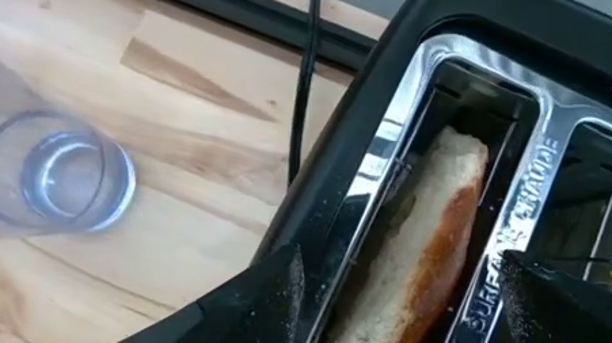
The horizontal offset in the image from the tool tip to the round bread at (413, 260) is 0.4 centimeters right.
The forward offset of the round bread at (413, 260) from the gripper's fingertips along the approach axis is 1.4 centimeters.
